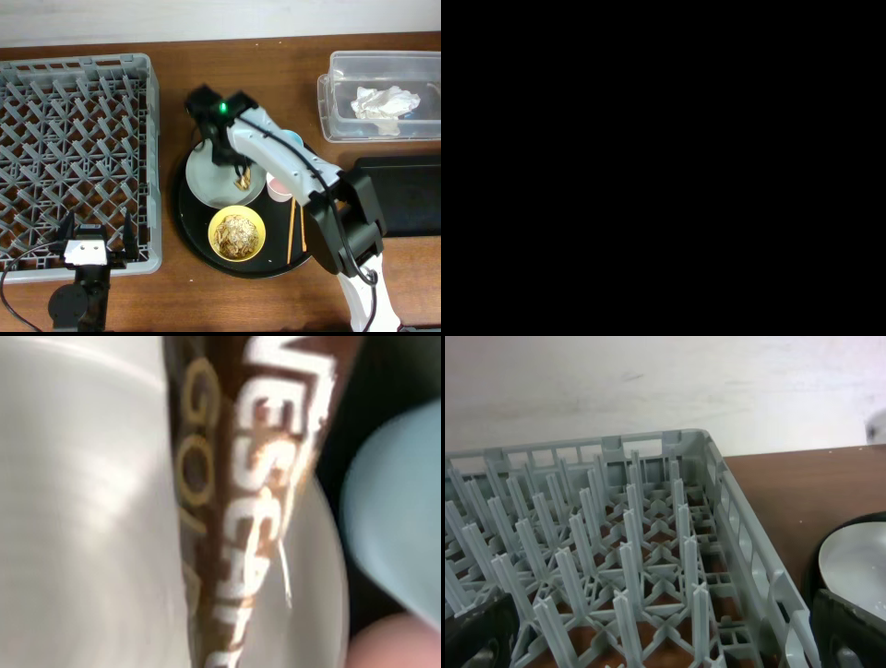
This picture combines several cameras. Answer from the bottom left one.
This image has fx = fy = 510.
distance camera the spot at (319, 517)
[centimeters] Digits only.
16.8

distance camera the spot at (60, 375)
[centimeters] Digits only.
14.5

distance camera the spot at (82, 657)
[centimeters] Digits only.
17.0

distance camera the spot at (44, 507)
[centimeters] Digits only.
15.7

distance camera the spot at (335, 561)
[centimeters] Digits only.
17.0

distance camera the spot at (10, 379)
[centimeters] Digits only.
14.3

